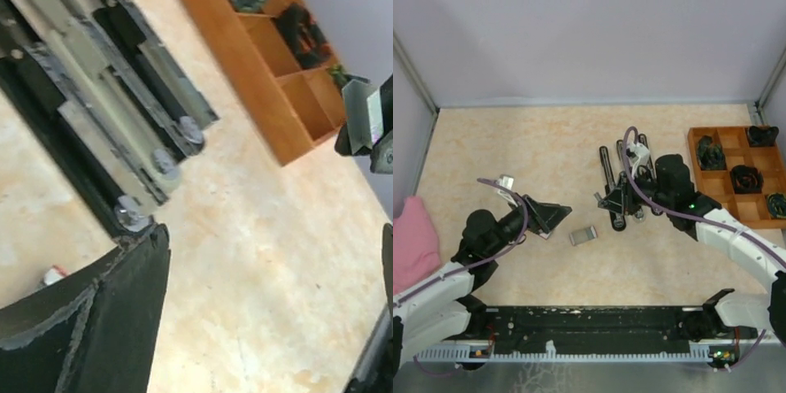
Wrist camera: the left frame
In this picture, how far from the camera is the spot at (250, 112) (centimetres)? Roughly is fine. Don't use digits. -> Fifty-six centimetres.
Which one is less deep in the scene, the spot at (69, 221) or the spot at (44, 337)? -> The spot at (44, 337).
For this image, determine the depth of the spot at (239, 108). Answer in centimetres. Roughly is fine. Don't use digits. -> Fifty-six centimetres.
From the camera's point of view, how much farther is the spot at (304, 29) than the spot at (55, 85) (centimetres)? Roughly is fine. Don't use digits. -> Twenty-eight centimetres.
